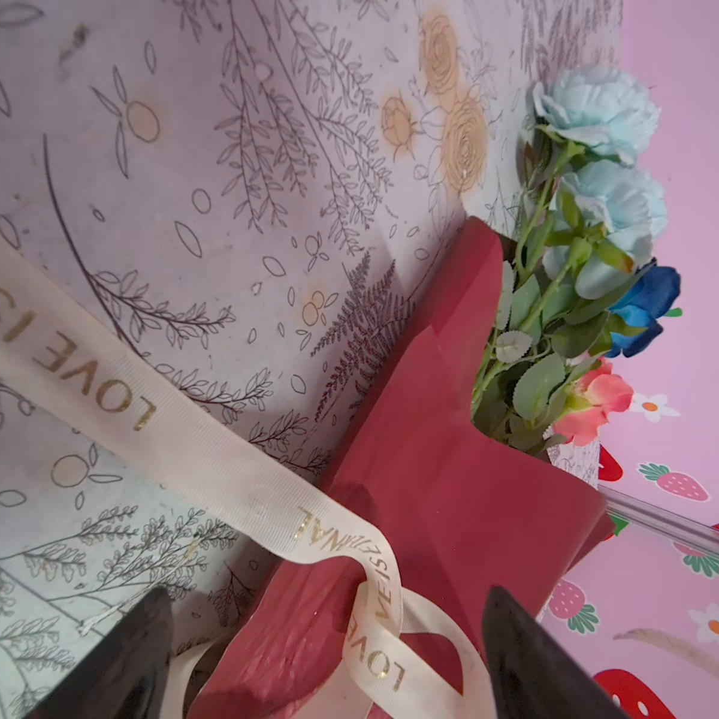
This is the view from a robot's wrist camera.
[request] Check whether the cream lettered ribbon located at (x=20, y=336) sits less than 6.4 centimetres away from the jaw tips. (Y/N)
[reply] N
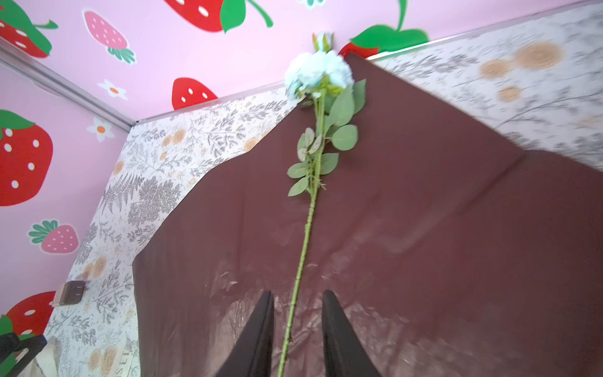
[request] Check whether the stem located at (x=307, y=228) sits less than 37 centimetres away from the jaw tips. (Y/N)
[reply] Y
